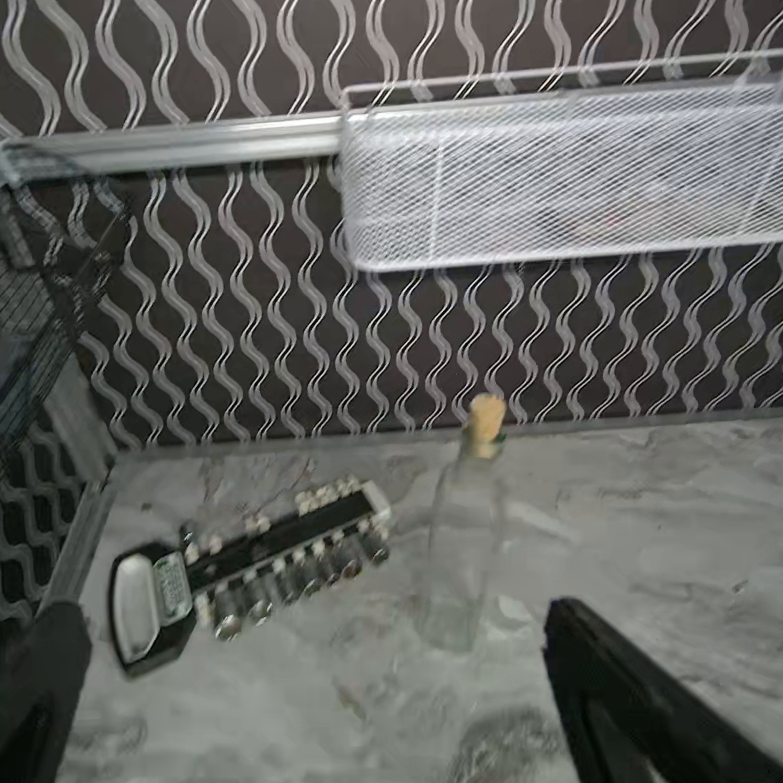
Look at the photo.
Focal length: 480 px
Along the gripper's pointing direction, the tall corked bottle located at (470, 497) lies ahead of the fingertips by 210 millimetres.
The arm's lateral step to align the jaws with the tall corked bottle located at (470, 497) is 111 millimetres right.
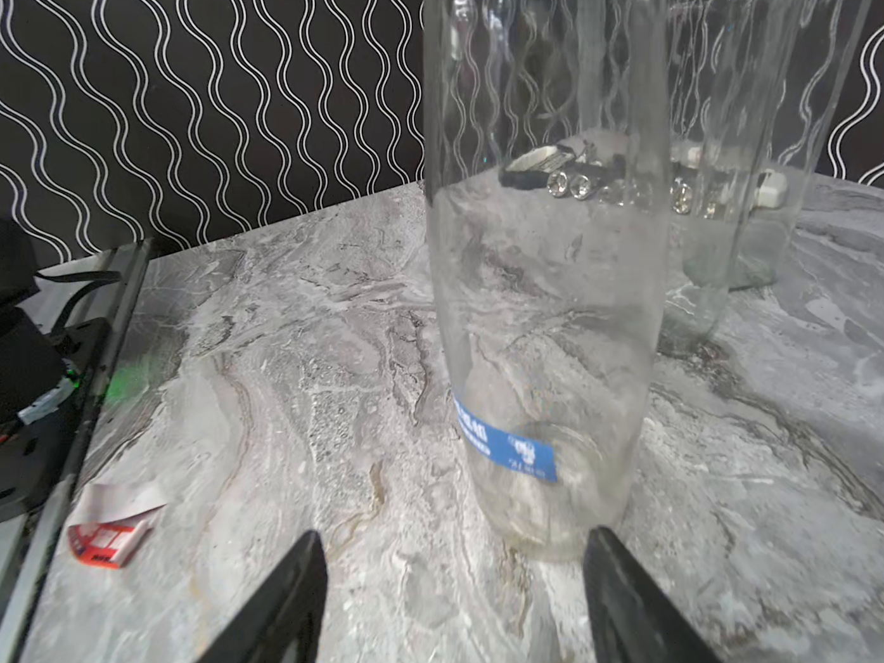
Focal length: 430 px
Along the gripper's pointing direction, the bottle located at (812, 110) lies ahead of the fingertips by 223 millimetres.
The arm's lateral step to align the jaws with the red-and-white paper scrap located at (111, 520) is 185 millimetres left.
